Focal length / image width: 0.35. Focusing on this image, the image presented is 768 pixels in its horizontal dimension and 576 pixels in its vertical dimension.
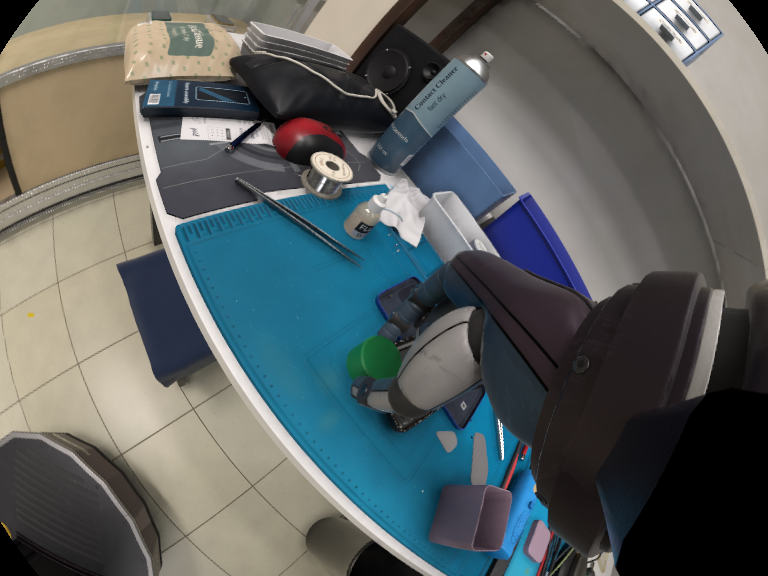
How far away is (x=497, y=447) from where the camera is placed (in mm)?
264

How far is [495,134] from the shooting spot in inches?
22.87

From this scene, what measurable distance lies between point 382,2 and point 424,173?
1.446 ft

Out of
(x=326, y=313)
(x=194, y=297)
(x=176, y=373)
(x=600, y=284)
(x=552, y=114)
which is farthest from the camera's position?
(x=600, y=284)

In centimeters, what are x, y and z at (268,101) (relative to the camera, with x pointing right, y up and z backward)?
(-13.2, 21.3, -23.9)

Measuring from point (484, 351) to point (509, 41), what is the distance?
80.7cm

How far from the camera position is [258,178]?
0.235 metres

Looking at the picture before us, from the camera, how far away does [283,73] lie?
24.2 centimetres

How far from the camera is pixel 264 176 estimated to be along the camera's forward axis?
0.241 meters

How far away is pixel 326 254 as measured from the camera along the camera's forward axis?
245mm

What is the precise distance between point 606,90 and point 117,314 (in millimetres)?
1514

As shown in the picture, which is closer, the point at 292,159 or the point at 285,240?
the point at 285,240

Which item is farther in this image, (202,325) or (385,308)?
(385,308)

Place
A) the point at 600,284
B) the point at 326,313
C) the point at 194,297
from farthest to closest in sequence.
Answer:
the point at 600,284 → the point at 326,313 → the point at 194,297

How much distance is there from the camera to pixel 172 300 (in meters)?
0.460

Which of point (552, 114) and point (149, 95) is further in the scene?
point (552, 114)

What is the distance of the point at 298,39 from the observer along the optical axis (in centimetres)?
33.1

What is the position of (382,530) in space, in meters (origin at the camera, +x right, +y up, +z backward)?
(-0.001, -0.188, -0.151)

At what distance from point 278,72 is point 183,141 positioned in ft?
0.480

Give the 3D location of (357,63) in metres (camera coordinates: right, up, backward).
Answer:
(-0.058, 0.490, -0.448)

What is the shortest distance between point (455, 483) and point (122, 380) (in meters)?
0.915

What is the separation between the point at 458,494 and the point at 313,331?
187 millimetres

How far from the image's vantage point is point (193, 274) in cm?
15.9
